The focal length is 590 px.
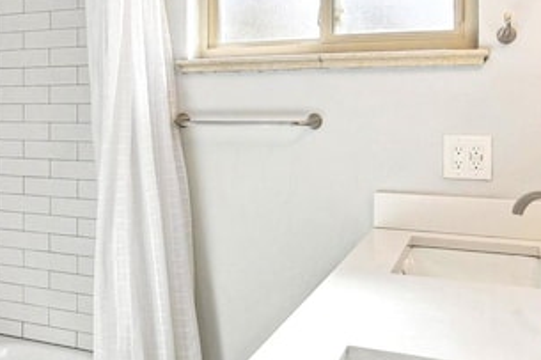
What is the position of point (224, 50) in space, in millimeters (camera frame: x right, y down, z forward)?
(-168, -467, 2082)

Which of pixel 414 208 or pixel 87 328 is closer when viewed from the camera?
pixel 414 208

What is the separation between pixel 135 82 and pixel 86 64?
53 cm

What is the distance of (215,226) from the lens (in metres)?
2.08

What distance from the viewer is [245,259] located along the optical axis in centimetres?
205

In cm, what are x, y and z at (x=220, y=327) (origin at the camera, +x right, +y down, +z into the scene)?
(-18, 52, 210)

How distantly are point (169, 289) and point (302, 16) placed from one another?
1030 mm

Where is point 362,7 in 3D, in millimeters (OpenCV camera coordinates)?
(303, -571, 1931)

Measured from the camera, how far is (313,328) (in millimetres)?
982

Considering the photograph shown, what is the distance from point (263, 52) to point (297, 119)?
0.28 meters

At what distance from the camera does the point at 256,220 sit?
6.64ft

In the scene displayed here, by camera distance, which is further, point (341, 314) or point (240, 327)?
point (240, 327)

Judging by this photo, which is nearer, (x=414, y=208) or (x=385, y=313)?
(x=385, y=313)

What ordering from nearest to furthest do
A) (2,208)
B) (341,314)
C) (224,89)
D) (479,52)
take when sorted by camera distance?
(341,314)
(479,52)
(224,89)
(2,208)

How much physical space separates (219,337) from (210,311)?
99 millimetres

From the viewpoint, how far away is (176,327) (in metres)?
1.98

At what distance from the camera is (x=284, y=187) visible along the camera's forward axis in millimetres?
1974

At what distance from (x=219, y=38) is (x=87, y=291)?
1.12m

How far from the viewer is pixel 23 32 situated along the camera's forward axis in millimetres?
2317

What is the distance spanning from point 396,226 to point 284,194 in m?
0.39

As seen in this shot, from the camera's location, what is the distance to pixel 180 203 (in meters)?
1.98

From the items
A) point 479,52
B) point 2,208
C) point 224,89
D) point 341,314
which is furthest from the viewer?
point 2,208

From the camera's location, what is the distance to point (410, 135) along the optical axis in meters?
1.82
